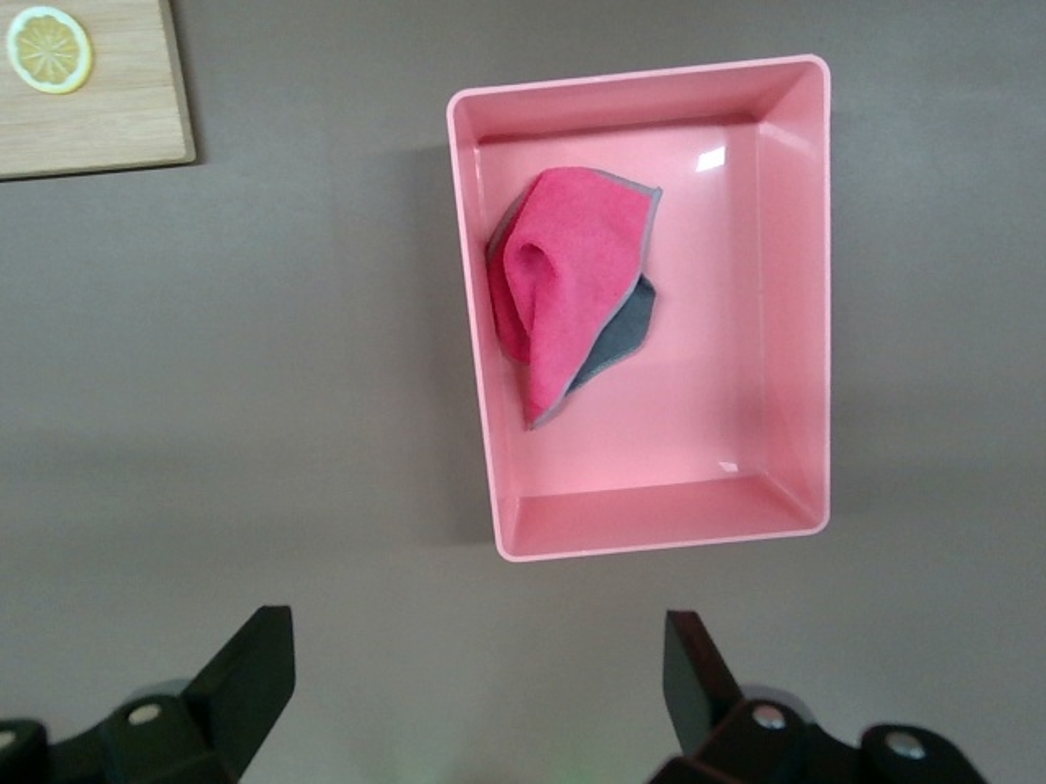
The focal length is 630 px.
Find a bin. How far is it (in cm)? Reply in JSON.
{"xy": [785, 294], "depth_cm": 48.1}
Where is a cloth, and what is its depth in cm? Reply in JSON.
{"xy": [572, 286], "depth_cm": 46.1}
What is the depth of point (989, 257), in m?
0.511
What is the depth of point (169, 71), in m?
0.474
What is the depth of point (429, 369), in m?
0.533
